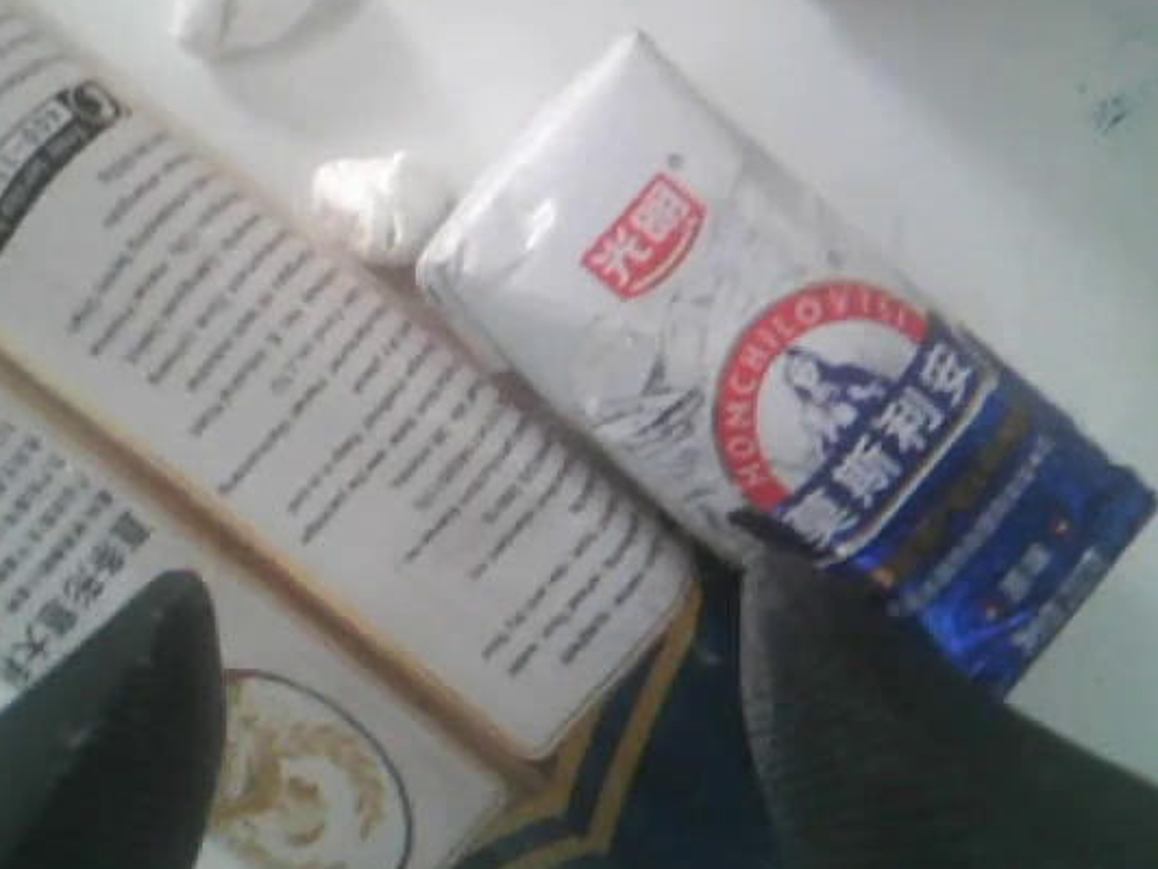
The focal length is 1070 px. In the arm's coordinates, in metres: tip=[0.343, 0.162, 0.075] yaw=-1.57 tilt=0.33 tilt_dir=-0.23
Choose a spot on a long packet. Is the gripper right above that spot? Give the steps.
Long packet: pixel (704, 319)
Where the gripper would land: (447, 581)
Offset right in the picture ~ 0.032 m
Offset up in the picture ~ 0.039 m
Picture right, in the arm's axes = (cos(yaw), sin(yaw)) = (cos(-1.57), sin(-1.57)) = (0.001, -1.000)
Picture up, in the arm's axes = (-sin(yaw), cos(yaw)) = (1.000, 0.001)
Move = offset right * picture right + offset up * picture up = 0.032 * (0.001, -1.000) + 0.039 * (1.000, 0.001) = (0.039, -0.032) m
New position = tip + move = (0.343, 0.162) + (0.039, -0.032) = (0.382, 0.130) m
Distance to move = sqrt(0.039**2 + (-0.032)**2) = 0.050 m
Lined up (within 0.02 m)? 0.050 >= 0.02, so no
